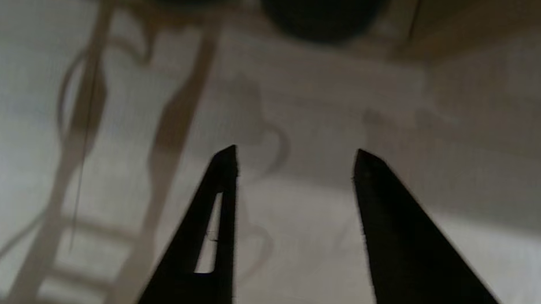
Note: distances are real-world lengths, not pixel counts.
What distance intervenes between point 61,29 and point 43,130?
9.6 centimetres

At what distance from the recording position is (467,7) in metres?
0.324

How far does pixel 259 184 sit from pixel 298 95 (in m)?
0.090

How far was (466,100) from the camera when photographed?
332 millimetres

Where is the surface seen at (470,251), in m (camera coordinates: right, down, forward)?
(0.189, 0.094, 0.345)

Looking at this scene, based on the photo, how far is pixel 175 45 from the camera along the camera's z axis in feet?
1.122

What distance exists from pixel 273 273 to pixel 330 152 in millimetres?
130

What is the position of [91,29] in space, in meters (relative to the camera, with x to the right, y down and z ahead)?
(-0.164, -0.112, 0.344)

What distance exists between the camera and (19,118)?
1.168ft

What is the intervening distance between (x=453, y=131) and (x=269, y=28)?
189 millimetres

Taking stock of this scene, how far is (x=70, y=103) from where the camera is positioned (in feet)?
1.156

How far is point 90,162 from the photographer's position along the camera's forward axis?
0.357 meters

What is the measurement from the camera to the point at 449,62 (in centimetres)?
33.0

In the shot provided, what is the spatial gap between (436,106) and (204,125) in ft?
0.689

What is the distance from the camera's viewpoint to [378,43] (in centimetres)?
33.1

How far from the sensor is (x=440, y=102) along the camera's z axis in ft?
1.094

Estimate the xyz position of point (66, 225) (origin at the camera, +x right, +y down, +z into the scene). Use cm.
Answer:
(-20.5, 7.3, 36.6)

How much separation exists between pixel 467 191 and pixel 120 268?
13.56 inches
